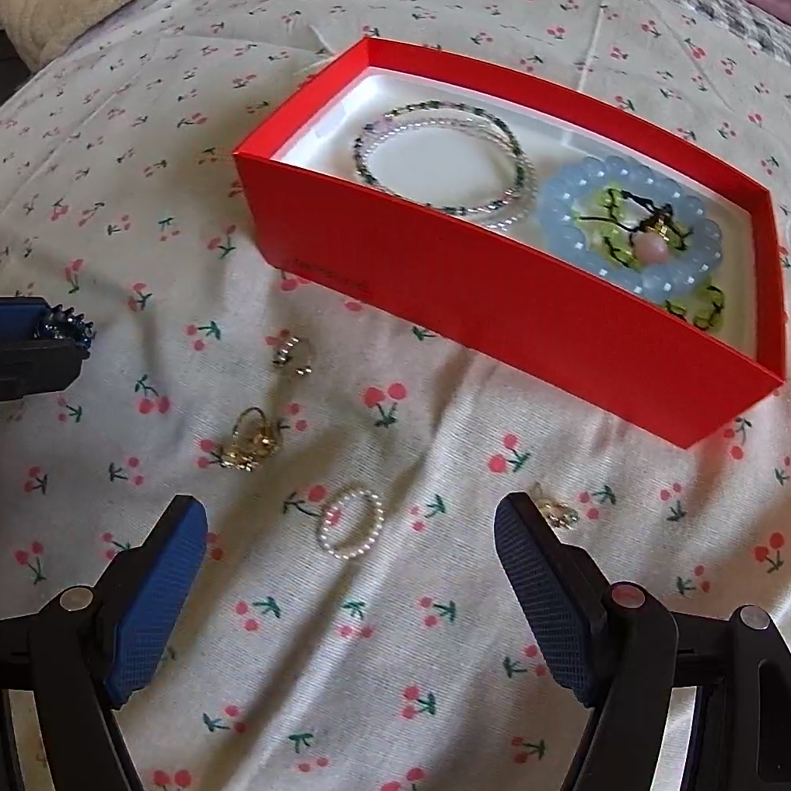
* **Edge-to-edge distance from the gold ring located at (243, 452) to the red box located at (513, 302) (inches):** 1.9 in
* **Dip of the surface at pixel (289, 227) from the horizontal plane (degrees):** 88°
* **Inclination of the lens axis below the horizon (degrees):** 68°
